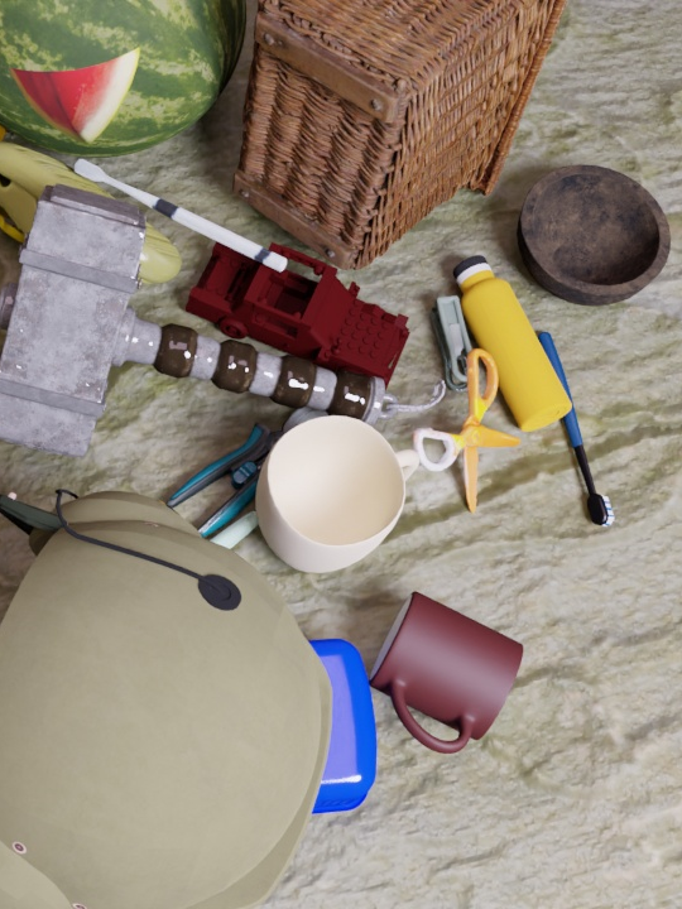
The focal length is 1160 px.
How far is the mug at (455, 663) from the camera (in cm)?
78.6
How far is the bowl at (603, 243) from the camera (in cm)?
94.4
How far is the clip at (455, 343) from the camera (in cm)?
91.8
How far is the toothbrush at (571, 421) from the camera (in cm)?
90.6
